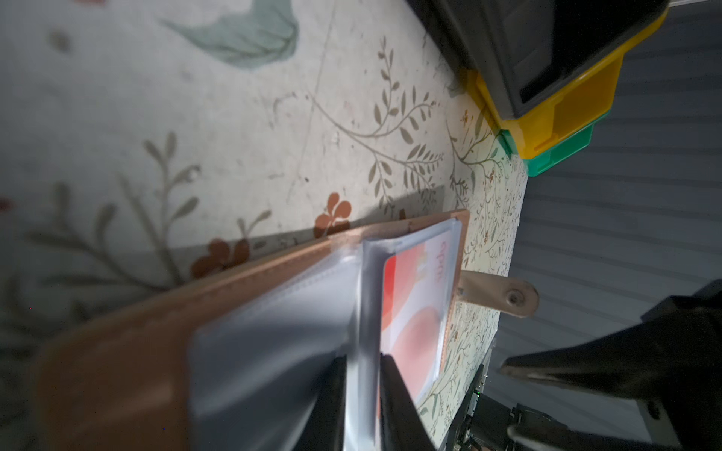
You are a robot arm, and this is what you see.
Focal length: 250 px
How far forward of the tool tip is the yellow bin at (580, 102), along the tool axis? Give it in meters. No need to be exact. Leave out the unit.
0.16
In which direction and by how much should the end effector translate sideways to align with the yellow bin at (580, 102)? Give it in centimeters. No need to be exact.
17 right
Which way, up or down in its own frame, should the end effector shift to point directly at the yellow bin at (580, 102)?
up
